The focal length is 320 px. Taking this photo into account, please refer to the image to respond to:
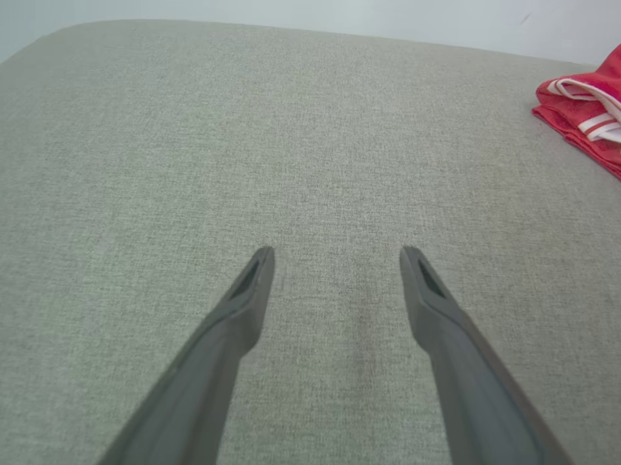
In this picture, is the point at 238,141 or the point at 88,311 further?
the point at 238,141

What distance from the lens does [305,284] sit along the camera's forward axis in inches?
6.02

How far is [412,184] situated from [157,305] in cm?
14.9

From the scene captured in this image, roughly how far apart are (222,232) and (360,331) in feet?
0.282

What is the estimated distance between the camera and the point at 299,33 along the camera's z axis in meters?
0.322

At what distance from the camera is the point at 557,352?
13.7 centimetres

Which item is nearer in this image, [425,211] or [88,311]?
[88,311]

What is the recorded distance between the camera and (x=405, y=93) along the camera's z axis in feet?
0.797

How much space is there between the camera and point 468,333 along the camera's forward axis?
0.221ft

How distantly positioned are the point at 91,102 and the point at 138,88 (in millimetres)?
34

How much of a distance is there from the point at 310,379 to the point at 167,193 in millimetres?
125

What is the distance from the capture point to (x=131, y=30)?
32.6 centimetres

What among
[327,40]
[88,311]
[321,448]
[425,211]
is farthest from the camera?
[327,40]

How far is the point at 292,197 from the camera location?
0.180 m

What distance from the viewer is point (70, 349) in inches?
5.51

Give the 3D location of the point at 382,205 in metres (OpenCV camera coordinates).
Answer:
(0.040, -0.015, 0.177)

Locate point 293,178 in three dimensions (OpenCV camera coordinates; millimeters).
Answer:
(-10, -32, 188)
